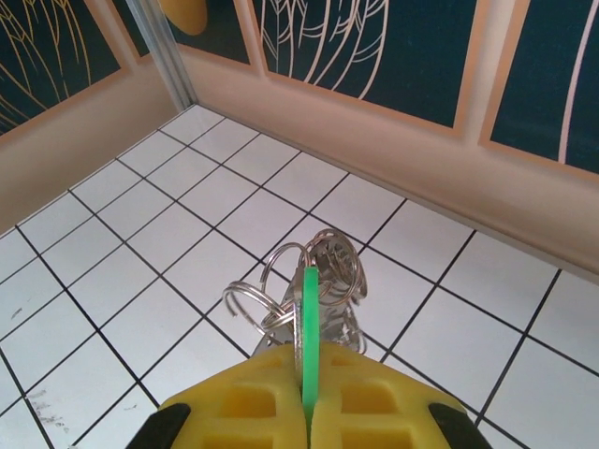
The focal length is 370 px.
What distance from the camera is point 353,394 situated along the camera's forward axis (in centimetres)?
7.0

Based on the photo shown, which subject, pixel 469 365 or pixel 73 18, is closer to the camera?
pixel 469 365

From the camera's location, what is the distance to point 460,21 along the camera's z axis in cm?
34.5

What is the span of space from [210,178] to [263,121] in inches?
6.06

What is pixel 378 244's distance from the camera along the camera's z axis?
0.480 m

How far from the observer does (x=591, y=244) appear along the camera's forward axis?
401mm

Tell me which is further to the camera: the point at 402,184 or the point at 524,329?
the point at 402,184

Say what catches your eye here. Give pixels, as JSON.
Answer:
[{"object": "key", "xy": [308, 323]}]

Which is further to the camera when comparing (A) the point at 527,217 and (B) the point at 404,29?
(A) the point at 527,217

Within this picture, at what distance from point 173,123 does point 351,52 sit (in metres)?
0.430

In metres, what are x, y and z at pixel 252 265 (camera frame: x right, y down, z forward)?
(-0.062, 0.049, 0.492)

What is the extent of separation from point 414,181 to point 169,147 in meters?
0.449

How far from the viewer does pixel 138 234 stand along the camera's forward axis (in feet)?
1.846

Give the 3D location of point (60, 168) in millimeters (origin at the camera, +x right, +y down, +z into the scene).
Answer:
(-446, -111, 685)

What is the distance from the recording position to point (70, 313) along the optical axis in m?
0.490

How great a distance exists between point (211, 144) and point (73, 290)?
330mm

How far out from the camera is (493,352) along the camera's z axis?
0.375 meters

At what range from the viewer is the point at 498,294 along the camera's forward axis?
1.352ft
